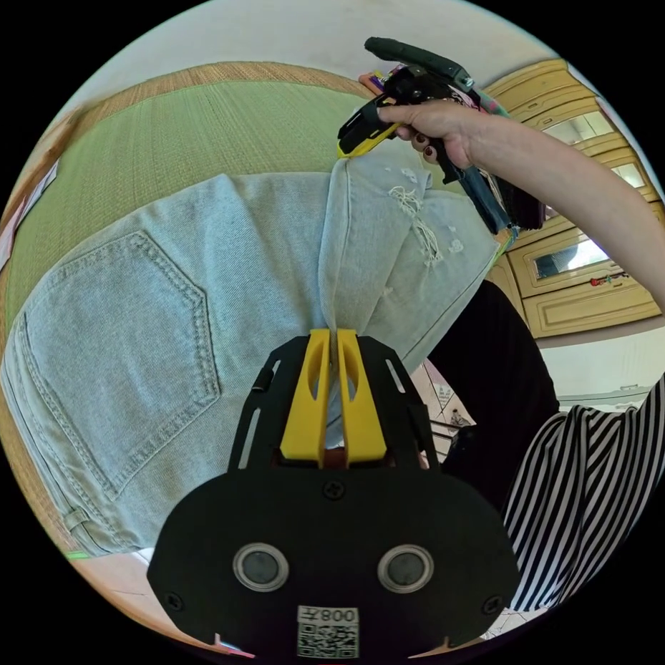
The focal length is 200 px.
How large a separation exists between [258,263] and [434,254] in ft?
0.953

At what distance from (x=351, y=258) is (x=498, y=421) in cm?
40.1

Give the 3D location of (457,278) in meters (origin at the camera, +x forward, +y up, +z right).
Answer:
(0.318, 0.100, 0.227)

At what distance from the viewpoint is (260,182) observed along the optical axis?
0.153 metres

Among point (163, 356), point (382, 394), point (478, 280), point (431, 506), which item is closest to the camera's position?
point (431, 506)

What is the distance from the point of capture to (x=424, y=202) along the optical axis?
0.335m

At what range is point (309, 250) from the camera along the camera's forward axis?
0.187m

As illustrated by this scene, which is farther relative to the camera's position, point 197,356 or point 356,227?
point 356,227

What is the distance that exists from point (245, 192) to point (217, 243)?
52 mm

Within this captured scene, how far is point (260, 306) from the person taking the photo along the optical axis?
0.533 feet

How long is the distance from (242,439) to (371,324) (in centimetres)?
18.8

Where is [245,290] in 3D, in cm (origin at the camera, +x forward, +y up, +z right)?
(15.6, 3.5, -7.2)

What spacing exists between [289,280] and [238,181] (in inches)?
4.25

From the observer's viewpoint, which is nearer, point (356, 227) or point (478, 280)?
point (356, 227)

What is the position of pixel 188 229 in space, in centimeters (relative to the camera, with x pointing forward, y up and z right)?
(13.2, 8.8, -12.2)

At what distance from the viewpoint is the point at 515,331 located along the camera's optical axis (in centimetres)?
32.7

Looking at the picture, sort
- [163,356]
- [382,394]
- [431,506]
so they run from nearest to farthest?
[431,506]
[382,394]
[163,356]

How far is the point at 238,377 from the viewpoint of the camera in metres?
0.155

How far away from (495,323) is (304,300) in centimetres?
40.8

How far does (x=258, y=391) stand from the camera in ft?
0.275

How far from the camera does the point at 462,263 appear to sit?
0.343 meters

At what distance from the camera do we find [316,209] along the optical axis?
0.193m

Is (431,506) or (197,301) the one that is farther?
(197,301)
